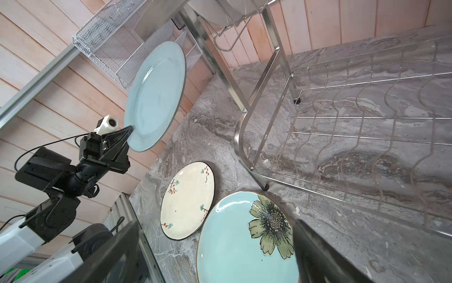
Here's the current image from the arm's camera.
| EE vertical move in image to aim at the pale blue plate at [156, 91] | Up |
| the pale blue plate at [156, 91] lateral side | Left |
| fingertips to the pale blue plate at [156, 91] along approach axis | 287mm |
